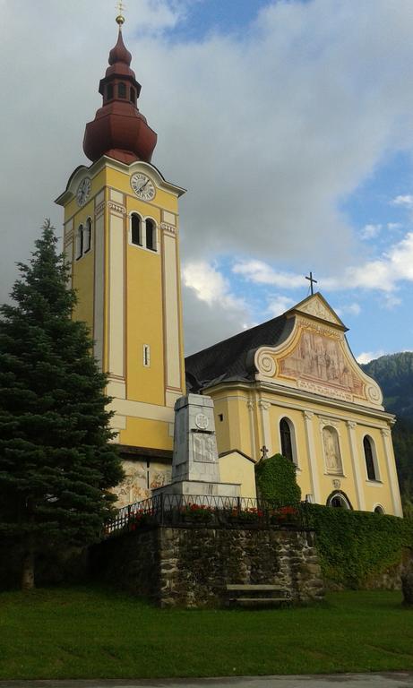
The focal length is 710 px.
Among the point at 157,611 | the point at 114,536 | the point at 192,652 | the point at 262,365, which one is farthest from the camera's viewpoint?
the point at 262,365

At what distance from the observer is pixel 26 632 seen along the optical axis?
1333 centimetres

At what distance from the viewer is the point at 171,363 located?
33031 mm

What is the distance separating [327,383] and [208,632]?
26.2 metres

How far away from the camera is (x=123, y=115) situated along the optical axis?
37.1 metres

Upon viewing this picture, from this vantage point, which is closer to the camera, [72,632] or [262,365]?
[72,632]

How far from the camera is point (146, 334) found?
3278 centimetres

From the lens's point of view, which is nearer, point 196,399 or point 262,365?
point 196,399

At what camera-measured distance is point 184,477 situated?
22.9 m

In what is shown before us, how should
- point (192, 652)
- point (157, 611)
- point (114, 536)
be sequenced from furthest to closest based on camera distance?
point (114, 536), point (157, 611), point (192, 652)

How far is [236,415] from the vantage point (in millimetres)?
34250

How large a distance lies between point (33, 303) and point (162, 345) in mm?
12512

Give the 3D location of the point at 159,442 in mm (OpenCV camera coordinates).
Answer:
(-2022, 4217, 30453)

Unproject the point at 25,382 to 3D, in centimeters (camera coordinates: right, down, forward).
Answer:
(-505, 106, 1995)

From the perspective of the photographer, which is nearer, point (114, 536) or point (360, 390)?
point (114, 536)

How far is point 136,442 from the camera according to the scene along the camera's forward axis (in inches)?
1175

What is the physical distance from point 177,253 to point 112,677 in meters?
27.3

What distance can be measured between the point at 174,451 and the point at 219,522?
5.07 meters

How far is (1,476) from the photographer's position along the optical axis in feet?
59.2

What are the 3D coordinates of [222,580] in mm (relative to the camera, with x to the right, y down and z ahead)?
(424, 6230, 18797)

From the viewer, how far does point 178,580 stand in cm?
1809

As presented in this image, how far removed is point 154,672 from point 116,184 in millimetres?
27702

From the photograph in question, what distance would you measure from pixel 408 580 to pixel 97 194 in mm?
23532
